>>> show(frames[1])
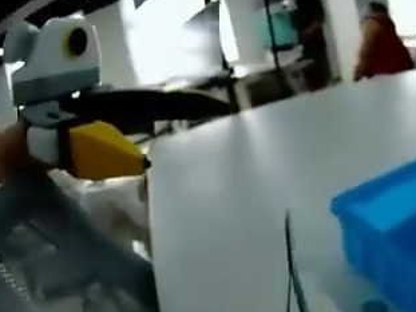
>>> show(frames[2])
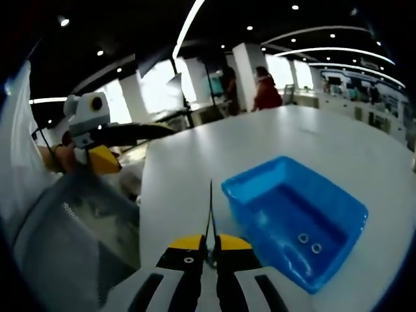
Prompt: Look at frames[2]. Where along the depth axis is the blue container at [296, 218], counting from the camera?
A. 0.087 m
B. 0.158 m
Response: B

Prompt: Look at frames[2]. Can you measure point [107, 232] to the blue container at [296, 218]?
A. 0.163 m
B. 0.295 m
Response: B

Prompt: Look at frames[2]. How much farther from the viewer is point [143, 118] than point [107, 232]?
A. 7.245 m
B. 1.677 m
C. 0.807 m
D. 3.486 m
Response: D

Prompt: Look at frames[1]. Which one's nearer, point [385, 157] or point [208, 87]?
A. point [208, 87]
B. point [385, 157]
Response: B

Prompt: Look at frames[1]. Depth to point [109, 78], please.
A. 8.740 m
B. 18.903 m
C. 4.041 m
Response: C

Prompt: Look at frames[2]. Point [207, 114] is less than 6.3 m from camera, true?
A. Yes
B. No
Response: A

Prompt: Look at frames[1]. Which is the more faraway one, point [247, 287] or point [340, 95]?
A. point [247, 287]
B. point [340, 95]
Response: B

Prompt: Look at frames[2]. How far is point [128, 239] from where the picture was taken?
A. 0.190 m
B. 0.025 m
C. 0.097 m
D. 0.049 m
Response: A

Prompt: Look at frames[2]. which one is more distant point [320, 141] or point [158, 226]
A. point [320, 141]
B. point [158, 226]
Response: A

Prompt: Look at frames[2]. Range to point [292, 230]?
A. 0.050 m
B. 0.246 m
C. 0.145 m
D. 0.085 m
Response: C

